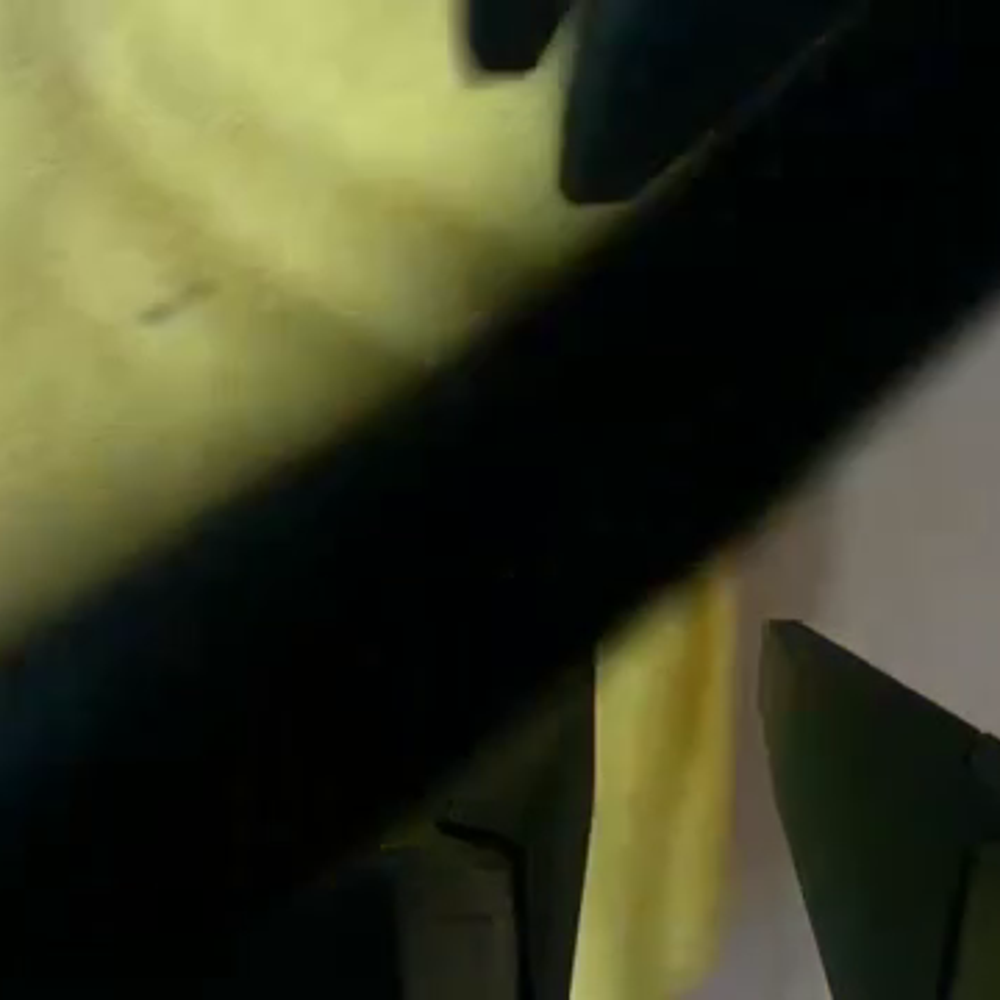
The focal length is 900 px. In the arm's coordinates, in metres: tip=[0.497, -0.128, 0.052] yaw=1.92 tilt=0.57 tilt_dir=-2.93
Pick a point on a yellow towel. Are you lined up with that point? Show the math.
Yellow towel: at (234, 206)
Going straight down, the gripper lands at: (636, 681)
Offset right in the picture ≈ -0.078 m
Offset up in the picture ≈ 0.089 m
Picture right, in the arm's axes = (cos(yaw), sin(yaw)) = (cos(1.92), sin(1.92)) = (-0.342, 0.940)
Picture up, in the arm's axes = (-sin(yaw), cos(yaw)) = (-0.940, -0.342)
Move = offset right × picture right + offset up × picture up = -0.078 × (-0.342, 0.940) + 0.089 × (-0.940, -0.342) = (-0.057, -0.104) m
Goal = tip + move = (0.497, -0.128) + (-0.057, -0.104) = (0.440, -0.232) m
Distance to move = √((-0.057)² + (-0.104)²) = 0.119 m
Lined up (within 0.02 m)? 0.119 ≥ 0.02, so no
